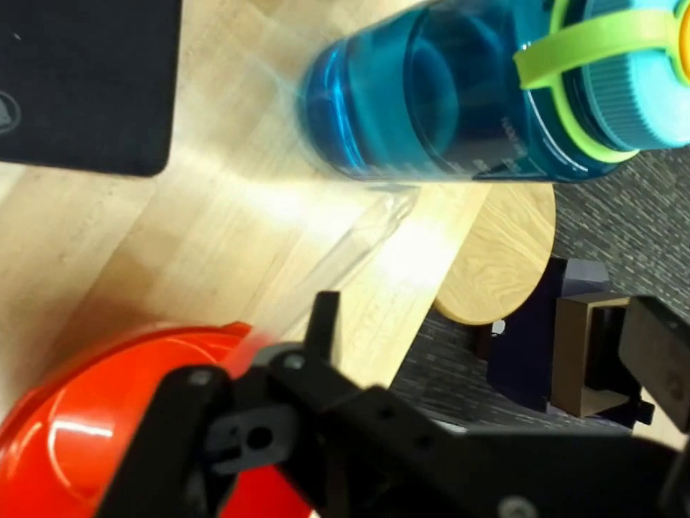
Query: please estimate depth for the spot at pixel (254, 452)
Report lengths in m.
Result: 0.116 m
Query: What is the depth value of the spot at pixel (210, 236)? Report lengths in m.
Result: 0.310 m
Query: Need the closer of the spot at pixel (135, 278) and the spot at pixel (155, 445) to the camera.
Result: the spot at pixel (155, 445)
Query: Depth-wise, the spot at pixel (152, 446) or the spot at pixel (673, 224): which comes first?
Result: the spot at pixel (152, 446)
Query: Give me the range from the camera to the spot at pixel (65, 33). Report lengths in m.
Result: 0.252 m
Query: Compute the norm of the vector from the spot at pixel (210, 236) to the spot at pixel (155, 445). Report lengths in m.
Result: 0.227 m
